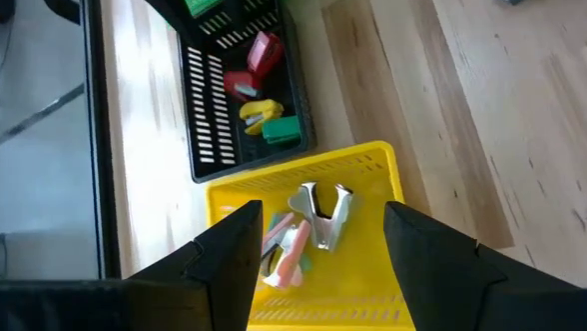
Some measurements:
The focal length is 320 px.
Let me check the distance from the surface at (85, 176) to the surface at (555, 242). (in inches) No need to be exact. 85 inches
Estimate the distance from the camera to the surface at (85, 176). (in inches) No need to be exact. 73 inches
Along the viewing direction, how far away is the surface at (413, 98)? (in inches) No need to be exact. 10 inches
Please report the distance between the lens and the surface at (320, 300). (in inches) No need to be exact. 10 inches
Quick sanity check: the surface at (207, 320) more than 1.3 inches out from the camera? yes
